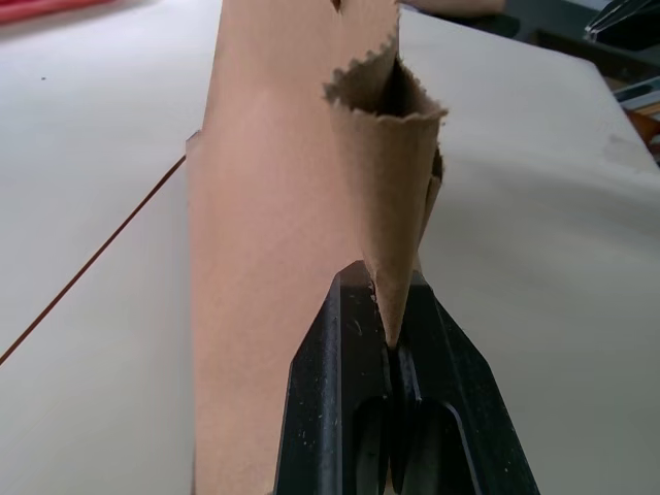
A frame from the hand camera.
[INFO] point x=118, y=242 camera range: 0.212 m
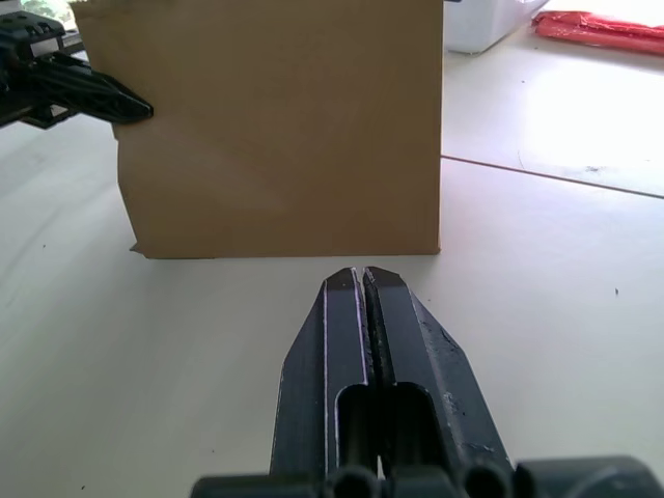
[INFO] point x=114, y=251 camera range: 0.298 m
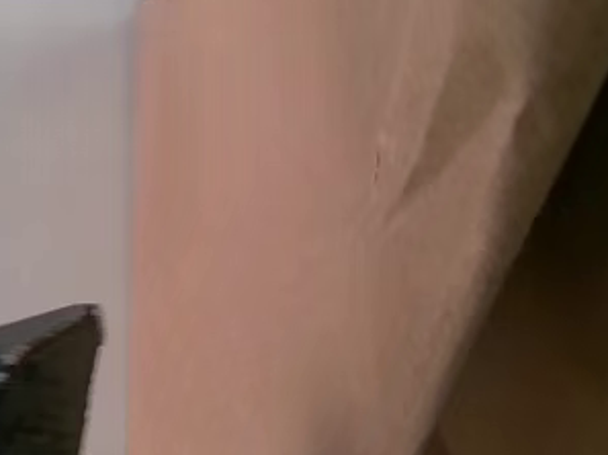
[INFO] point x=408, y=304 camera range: 0.075 m
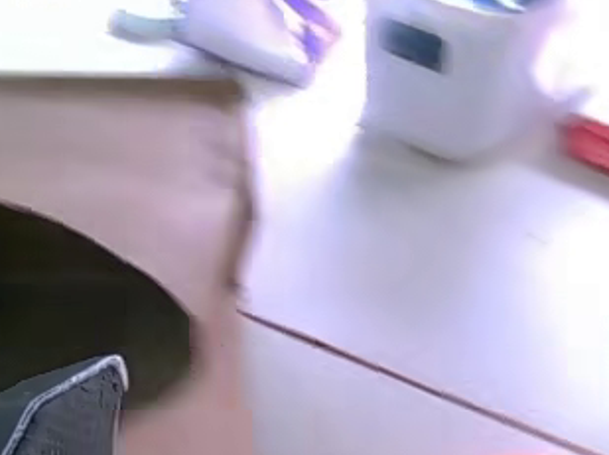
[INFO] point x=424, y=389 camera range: 0.291 m
